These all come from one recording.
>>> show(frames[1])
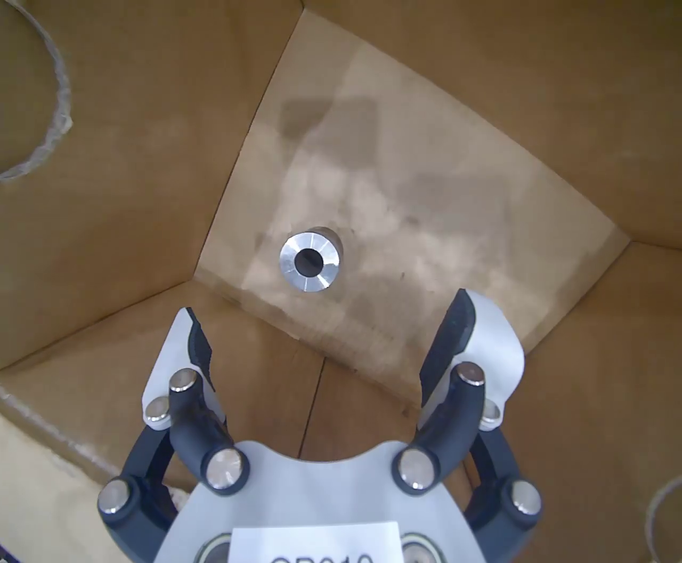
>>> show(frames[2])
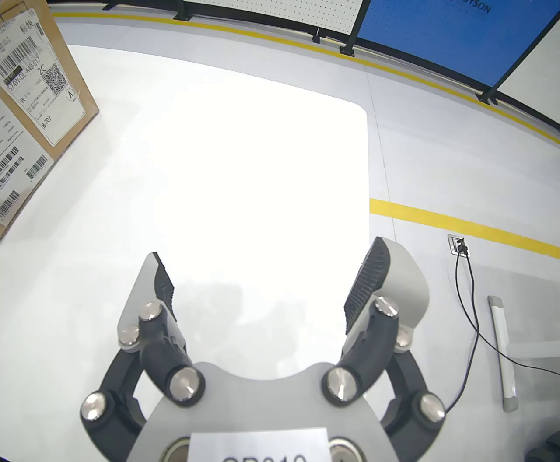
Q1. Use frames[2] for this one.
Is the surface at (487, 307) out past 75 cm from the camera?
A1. yes

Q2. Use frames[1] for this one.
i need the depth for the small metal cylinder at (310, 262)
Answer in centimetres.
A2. about 17.4 cm

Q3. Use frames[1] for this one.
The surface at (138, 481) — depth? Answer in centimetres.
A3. about 6.4 cm

